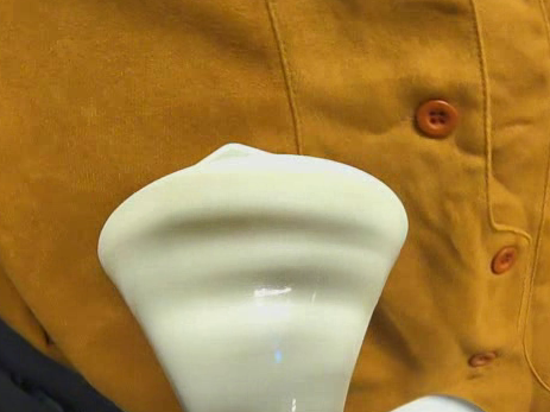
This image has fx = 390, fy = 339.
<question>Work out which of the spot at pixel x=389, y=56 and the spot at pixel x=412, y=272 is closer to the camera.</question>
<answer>spot at pixel x=389, y=56</answer>
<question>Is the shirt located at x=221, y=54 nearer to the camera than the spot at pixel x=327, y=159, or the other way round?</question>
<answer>shirt located at x=221, y=54</answer>
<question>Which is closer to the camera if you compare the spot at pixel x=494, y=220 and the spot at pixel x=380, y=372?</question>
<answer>spot at pixel x=494, y=220</answer>
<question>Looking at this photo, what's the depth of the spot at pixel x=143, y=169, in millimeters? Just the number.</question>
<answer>127</answer>
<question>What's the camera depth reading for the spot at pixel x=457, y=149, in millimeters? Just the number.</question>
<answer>127</answer>
